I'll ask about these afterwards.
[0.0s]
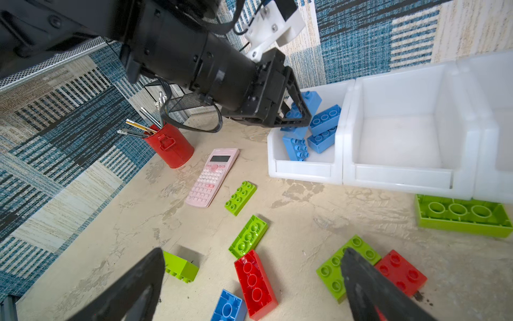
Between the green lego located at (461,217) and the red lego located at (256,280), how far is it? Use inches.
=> Looks like 9.1 inches.
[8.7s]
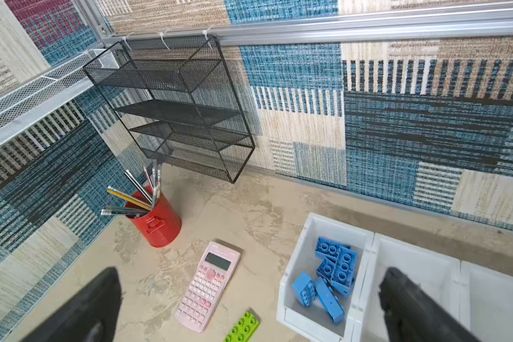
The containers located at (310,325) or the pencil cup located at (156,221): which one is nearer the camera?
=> It's the containers.
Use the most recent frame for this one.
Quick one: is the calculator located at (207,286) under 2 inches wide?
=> no
